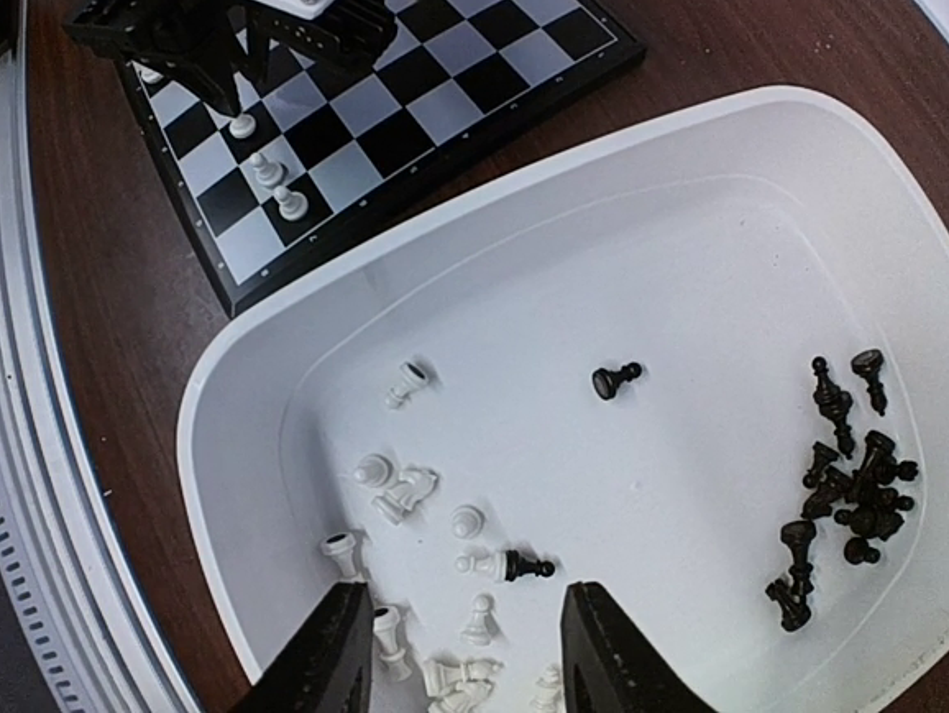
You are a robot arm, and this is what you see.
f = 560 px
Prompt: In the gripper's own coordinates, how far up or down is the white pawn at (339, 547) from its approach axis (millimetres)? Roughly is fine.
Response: The up/down move of the end effector in its own frame that lines it up with the white pawn at (339, 547) is 114 millimeters down.

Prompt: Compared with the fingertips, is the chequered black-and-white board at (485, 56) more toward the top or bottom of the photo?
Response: The chequered black-and-white board at (485, 56) is closer to the top edge than the fingertips.

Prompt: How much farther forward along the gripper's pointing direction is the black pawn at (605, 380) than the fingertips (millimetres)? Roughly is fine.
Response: About 160 millimeters along the axis.

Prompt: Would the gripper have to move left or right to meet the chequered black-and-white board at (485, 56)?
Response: Right, no doubt.

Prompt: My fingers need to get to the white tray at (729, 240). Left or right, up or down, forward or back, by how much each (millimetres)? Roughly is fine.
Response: The fingertips need to go 143 millimeters to the right, 14 millimeters up and 204 millimeters forward.

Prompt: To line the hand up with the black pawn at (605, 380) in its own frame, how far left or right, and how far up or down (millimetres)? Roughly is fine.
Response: To center the black pawn at (605, 380) on the tool axis, the gripper moves 67 millimeters to the right and 44 millimeters down.

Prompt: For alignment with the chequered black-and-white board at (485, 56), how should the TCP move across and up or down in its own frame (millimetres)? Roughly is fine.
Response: Aligning the claw with the chequered black-and-white board at (485, 56) in the gripper's own frame takes 13 millimeters to the right and 103 millimeters up.

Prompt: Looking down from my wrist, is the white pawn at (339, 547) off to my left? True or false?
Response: True

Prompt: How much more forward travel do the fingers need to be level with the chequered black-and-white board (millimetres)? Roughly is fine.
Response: 266 millimeters forward.

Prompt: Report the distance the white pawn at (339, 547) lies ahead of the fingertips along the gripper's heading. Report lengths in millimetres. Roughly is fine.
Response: Looks like 118 millimeters.

